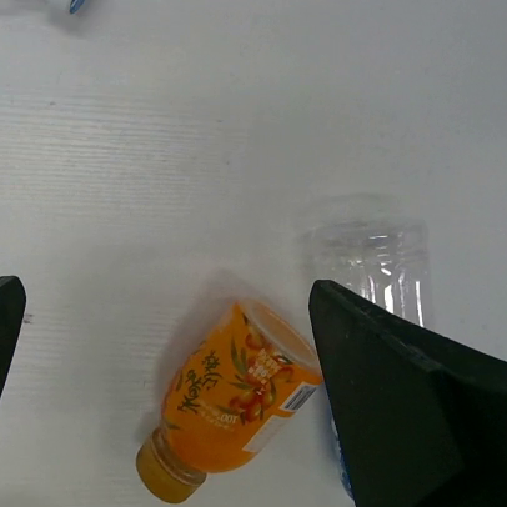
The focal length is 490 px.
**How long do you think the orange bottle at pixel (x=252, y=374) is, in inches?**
Roughly 4.7 inches.

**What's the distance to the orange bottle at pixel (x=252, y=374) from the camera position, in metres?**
It's about 0.239 metres away.

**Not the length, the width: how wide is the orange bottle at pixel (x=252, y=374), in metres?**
I'd put it at 0.058 metres.

